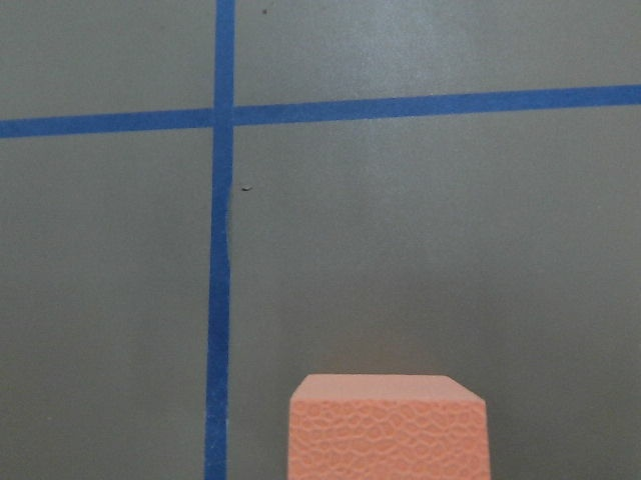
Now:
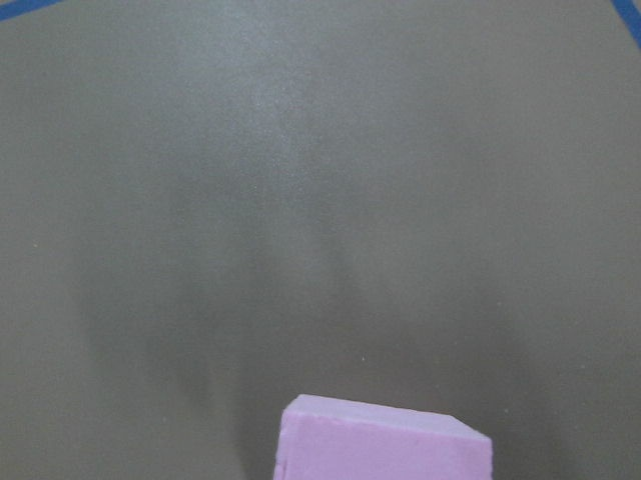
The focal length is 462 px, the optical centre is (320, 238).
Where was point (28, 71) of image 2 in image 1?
[424, 188]
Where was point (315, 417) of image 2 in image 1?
moved
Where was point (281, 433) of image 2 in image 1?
moved
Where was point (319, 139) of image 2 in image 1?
out of view
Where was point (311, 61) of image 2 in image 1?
out of view
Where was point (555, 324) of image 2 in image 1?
out of view
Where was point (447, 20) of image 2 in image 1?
out of view
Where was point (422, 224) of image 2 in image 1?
out of view
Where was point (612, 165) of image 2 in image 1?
out of view
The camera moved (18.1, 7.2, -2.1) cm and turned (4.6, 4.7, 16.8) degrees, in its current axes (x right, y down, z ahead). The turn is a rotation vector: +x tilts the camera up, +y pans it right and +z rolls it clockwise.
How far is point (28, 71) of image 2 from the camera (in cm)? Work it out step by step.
Match in image 1: (424, 188)
Lens distortion: small
With the camera's turn undone = (424, 188) rotated by (-4.6, -4.7, -16.8) degrees = (372, 203)
Parallax in x = 372 − 28 = 344 px
Pixels from centre = 372 − 320 = 52 px
Depth = (focal length × move right − pixels from centre × move ahead) ÷ parallax = (462 × 18.1 − 52 × (-2.1)) ÷ 344 = (8362.2 − (-109.2)) ÷ 344 = 8471.4 ÷ 344 = 24.6 cm
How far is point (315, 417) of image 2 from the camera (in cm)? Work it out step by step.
Match in image 1: it moved, so can't triangulate
Depth by eye ≈ 13.4 cm
